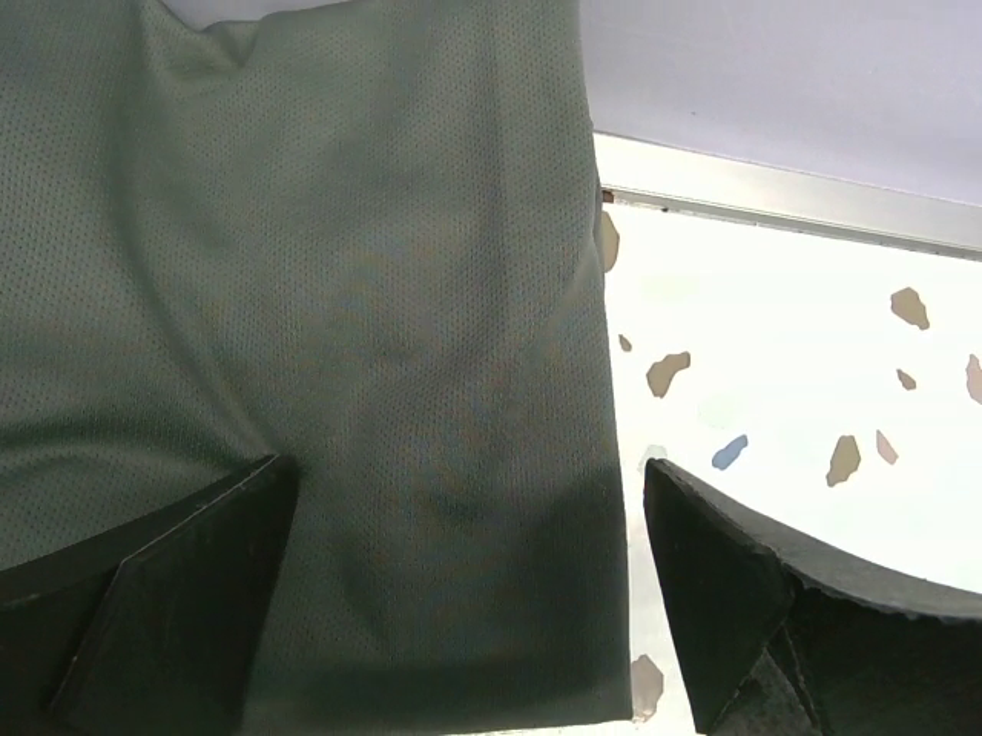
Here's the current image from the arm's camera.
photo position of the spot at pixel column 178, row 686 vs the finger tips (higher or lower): lower
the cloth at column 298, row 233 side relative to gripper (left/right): left
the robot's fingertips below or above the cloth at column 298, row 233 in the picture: below
